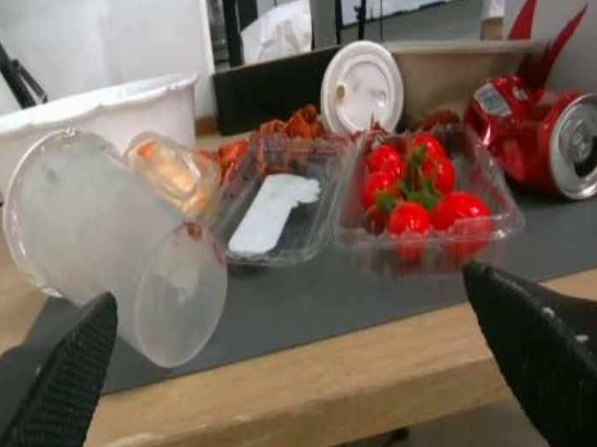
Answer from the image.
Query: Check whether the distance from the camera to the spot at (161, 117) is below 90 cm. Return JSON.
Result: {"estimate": true}
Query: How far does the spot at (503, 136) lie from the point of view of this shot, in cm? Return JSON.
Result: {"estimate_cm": 35.6}
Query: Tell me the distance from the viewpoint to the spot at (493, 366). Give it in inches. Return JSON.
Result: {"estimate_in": 7.7}
